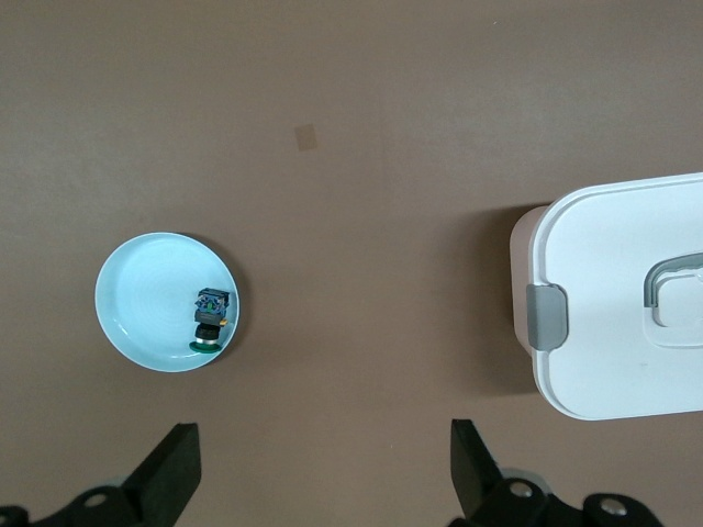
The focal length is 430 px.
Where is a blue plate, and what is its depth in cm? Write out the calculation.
Pixel: (152, 277)
Edge pixels: (167, 233), (167, 371)
Size in pixels = 371 − 233 = 138 px
Real size ≈ 18.3 cm
Distance from the camera = focal length × real size / size in pixels = 430 × 18.3 / 138 = 57.0 cm
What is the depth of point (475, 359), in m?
0.576
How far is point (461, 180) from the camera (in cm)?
53.8
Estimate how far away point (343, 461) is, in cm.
60.1
